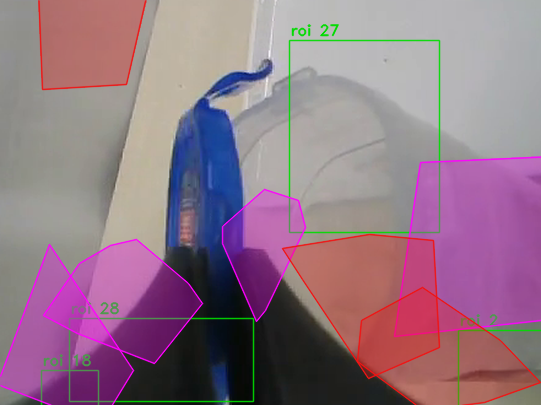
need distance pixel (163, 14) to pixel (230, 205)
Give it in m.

about 0.521 m

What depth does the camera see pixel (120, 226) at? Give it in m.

about 0.577 m

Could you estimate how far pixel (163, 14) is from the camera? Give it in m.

about 0.600 m

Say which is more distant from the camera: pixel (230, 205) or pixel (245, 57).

pixel (245, 57)

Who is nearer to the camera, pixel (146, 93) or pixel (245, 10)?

pixel (245, 10)

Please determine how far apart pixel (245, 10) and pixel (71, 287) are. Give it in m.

about 0.311 m

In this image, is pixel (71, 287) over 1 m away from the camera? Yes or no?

no

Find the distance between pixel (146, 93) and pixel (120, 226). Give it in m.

about 0.135 m

